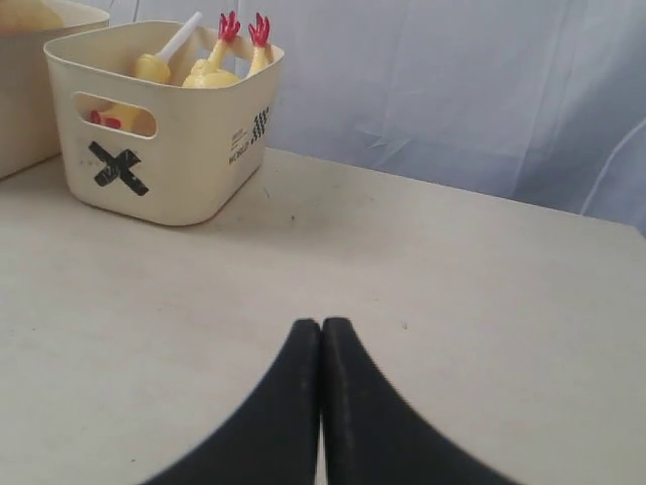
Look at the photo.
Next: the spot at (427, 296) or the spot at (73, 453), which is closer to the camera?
the spot at (73, 453)

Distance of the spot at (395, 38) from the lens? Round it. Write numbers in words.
seventy-three centimetres

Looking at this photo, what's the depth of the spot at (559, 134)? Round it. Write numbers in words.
seventy-four centimetres

